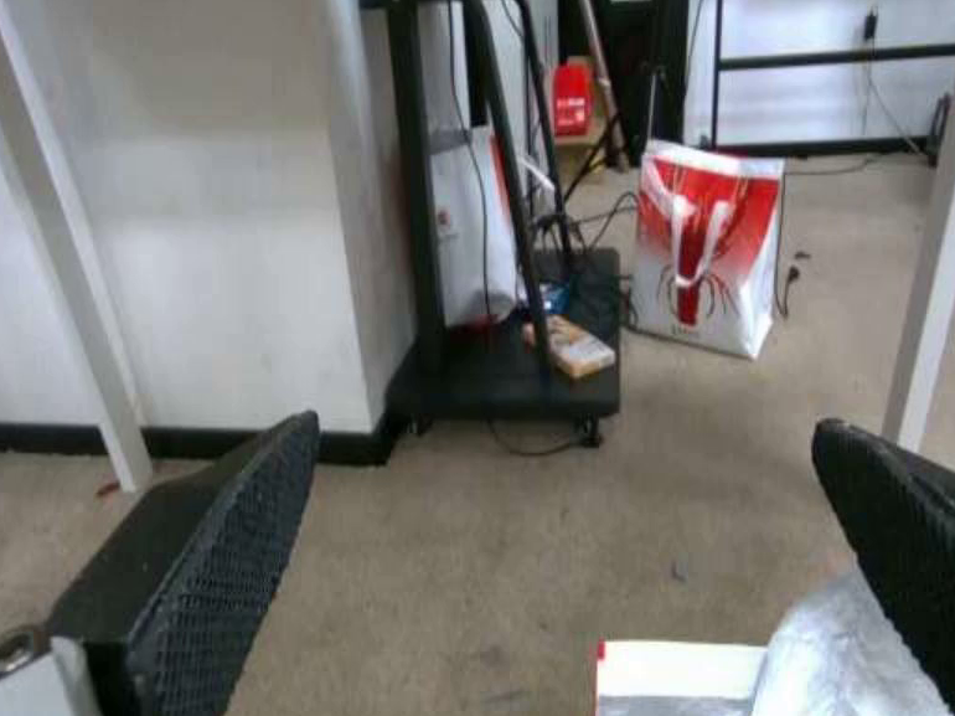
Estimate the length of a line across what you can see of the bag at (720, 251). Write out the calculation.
Physical size ~ 28.5 cm
Edges: (636, 245), (777, 255)
Size in pixels = sqrt((777 - 636)**2 + (255 - 245)**2) = 141 px
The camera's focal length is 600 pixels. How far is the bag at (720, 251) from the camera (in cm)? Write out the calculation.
Distance from the camera = focal length * physical size / size in pixels = 600 * 28.5 / 141 = 121.3 cm
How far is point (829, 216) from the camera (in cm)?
197.3
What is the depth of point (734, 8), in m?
2.51
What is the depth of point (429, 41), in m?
1.08
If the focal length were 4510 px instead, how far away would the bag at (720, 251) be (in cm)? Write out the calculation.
Distance from the camera = focal length * physical size / size in pixels = 4510 * 28.5 / 141 = 911.6 cm
